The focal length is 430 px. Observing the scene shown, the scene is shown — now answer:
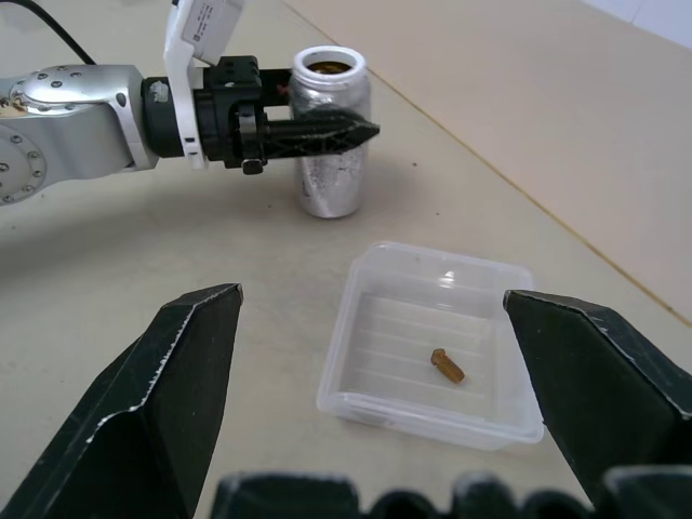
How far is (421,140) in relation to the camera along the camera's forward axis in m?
0.378

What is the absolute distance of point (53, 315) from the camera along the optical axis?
0.250 m

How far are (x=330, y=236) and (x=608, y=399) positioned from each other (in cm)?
24.1

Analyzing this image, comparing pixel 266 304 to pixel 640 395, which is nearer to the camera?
pixel 640 395

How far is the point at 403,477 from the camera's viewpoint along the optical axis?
206 millimetres

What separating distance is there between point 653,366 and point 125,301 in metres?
0.264

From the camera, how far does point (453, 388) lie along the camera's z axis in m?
0.235

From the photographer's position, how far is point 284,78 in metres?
0.279

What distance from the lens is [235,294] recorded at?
0.099 m

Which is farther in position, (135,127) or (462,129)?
(462,129)

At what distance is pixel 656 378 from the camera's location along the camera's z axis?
6.1 centimetres

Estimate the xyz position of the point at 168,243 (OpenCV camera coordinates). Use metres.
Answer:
(-0.116, -0.010, 0.288)

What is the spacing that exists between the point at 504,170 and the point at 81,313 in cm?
32.8

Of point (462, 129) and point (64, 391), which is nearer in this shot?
point (64, 391)

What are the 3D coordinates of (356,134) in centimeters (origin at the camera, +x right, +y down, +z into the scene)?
(1.0, -7.6, 26.0)

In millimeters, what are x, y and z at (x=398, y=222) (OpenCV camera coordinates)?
(43, -27, 314)

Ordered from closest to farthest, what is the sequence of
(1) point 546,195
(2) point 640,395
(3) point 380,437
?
(2) point 640,395 → (3) point 380,437 → (1) point 546,195

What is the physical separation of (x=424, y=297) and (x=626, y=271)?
0.487 feet

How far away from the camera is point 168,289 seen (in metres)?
0.266

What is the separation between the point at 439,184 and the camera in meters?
0.341

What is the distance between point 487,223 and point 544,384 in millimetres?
246

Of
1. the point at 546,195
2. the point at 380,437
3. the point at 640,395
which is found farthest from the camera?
the point at 546,195

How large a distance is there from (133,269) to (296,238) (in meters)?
0.108
